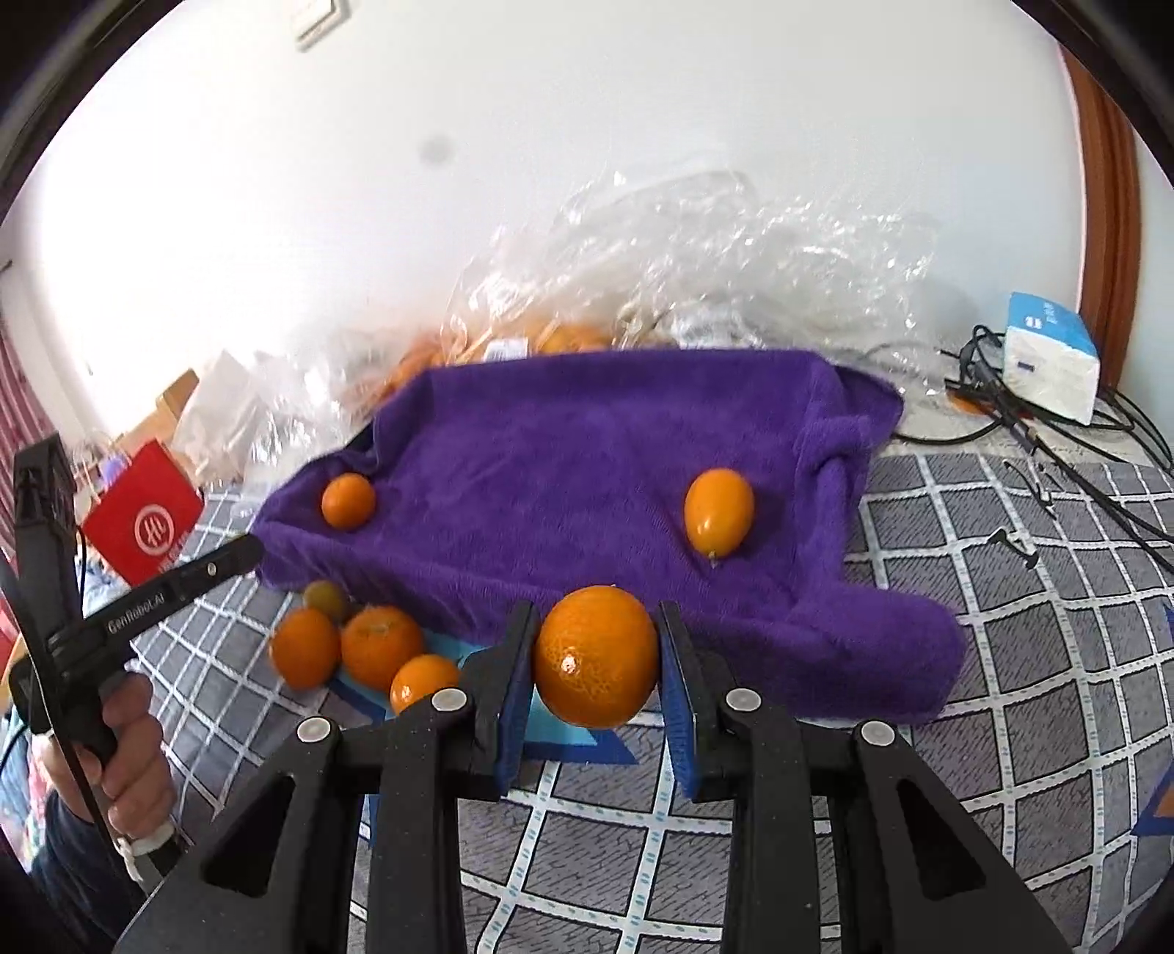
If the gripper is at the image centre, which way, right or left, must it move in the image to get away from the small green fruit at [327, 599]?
right
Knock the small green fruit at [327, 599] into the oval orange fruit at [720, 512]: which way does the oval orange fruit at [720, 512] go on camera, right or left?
right
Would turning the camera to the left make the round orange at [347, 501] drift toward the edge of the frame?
no
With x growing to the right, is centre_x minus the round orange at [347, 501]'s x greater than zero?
yes
